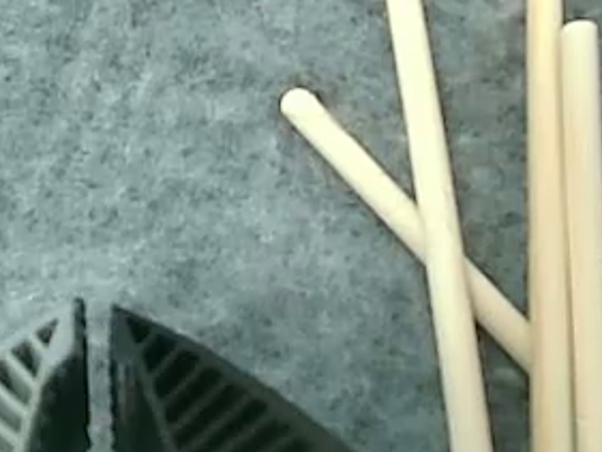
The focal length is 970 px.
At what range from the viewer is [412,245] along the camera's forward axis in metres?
0.160

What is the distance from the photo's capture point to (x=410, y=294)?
16.0cm

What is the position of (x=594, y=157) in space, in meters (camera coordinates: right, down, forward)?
(0.045, -0.011, 0.159)

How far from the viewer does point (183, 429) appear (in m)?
0.107

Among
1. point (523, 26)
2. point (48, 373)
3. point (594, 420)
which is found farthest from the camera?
point (523, 26)

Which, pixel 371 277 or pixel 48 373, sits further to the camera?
pixel 371 277

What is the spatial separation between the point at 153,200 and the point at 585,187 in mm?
68

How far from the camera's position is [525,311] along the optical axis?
0.162 m

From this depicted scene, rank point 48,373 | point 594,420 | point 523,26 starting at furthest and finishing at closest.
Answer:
point 523,26 → point 594,420 → point 48,373

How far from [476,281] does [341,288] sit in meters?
0.021

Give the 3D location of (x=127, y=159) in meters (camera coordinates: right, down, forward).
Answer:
(-0.029, -0.011, 0.159)

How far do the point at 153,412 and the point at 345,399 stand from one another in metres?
0.052

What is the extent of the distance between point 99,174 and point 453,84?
0.062 metres

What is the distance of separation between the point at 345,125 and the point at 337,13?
0.020 m

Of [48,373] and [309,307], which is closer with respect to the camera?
[48,373]

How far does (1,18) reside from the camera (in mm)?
161

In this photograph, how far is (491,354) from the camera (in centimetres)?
15.9

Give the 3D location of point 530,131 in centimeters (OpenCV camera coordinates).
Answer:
(3.7, -1.6, 16.5)

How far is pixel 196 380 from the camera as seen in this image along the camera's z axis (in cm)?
11.5

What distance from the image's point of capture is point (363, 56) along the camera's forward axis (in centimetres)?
16.8

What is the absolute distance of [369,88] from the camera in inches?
6.58

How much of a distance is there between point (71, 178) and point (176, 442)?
0.065 metres
